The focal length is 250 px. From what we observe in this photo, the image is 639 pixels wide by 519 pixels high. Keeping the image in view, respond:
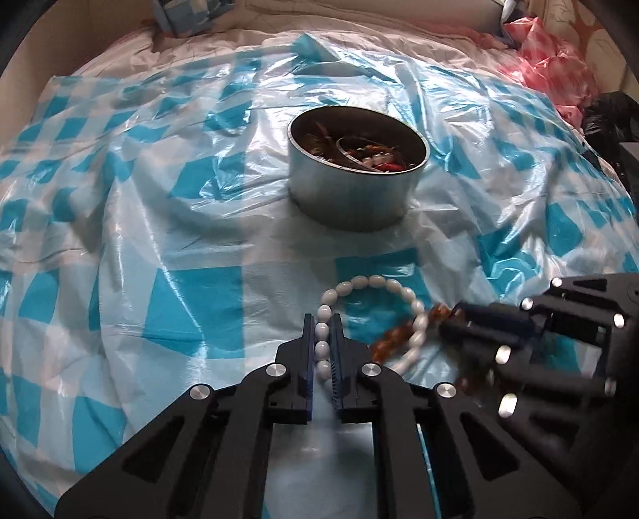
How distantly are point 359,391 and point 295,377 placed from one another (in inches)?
0.86

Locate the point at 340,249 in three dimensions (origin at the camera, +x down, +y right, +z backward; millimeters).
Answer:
(-6, 14, -151)

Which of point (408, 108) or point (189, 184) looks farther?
point (408, 108)

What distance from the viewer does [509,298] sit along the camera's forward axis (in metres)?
0.13

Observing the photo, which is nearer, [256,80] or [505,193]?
[505,193]

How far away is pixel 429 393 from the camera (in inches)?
2.59

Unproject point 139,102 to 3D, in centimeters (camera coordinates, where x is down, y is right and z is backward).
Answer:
(-27.7, -31.2, -28.0)

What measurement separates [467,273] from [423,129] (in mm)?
168

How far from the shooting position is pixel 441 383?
6.7cm

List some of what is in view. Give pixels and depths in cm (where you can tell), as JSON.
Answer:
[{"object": "round metal tin", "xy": [355, 175], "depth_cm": 12.5}, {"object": "white bead bracelet", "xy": [373, 315]}]

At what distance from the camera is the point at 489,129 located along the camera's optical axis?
21.6cm

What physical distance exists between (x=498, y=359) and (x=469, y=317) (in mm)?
36

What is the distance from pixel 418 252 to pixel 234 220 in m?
0.12

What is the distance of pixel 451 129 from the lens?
21.7 cm

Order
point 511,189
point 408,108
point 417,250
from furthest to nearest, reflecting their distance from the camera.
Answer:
point 408,108 → point 511,189 → point 417,250

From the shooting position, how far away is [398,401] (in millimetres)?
60

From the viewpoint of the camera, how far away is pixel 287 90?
0.27 meters

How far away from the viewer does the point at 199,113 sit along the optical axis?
0.770 ft
